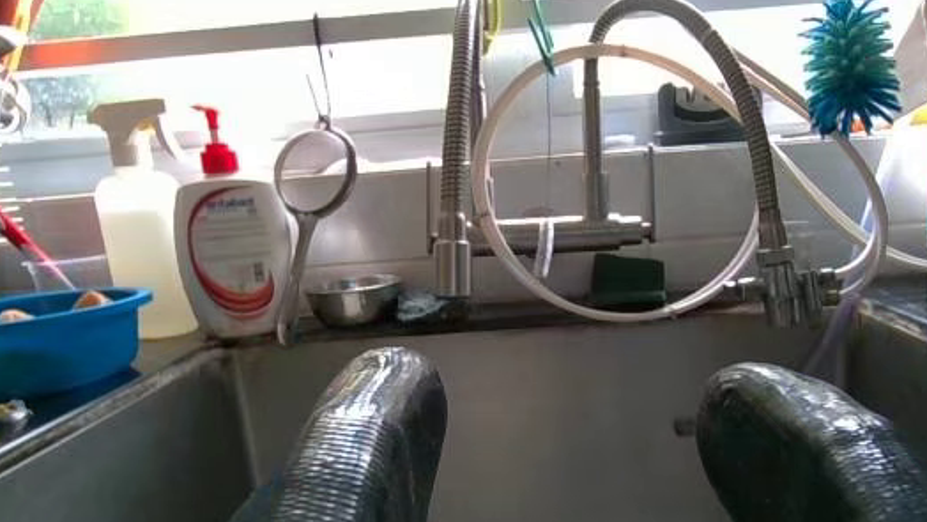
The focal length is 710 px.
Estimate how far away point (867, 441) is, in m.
0.070
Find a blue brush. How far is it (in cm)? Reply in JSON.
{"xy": [851, 68], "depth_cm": 45.6}
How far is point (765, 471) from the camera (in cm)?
8.5
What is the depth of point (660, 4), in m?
0.511
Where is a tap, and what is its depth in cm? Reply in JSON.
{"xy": [543, 237], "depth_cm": 55.7}
